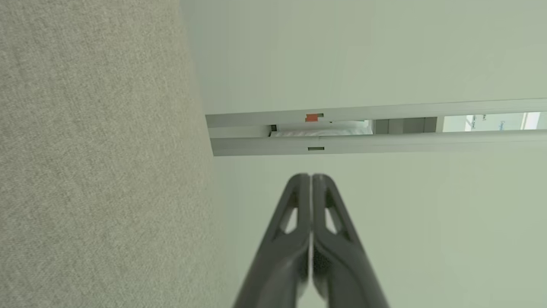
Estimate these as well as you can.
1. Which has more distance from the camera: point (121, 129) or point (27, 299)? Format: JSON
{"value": "point (121, 129)"}
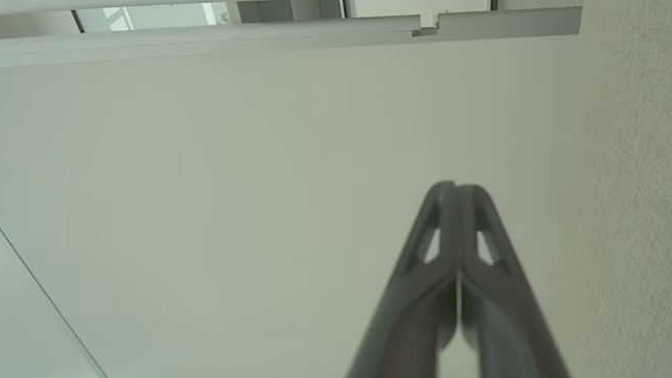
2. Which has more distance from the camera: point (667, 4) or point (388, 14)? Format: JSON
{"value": "point (388, 14)"}
